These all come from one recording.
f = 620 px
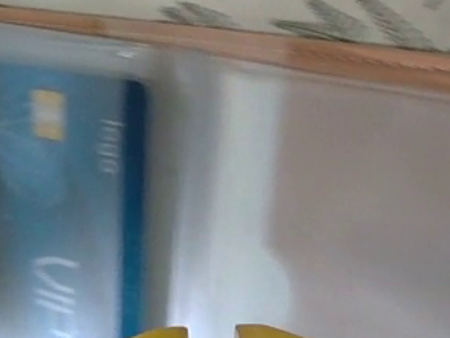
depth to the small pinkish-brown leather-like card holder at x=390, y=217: 12.1 cm
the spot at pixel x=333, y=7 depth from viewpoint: 11.6 cm
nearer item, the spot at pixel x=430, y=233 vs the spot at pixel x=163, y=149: the spot at pixel x=430, y=233
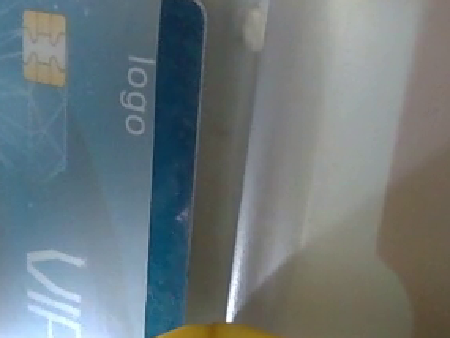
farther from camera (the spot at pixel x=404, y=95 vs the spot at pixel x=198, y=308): the spot at pixel x=198, y=308
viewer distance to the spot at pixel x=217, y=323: 9.3 cm
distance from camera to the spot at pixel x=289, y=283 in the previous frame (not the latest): 13.3 cm
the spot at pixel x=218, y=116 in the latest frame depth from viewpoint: 8.9 cm
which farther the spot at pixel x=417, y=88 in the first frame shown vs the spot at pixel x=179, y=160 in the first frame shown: the spot at pixel x=179, y=160 in the first frame shown
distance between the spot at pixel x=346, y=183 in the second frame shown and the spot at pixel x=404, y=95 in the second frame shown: 1.4 cm
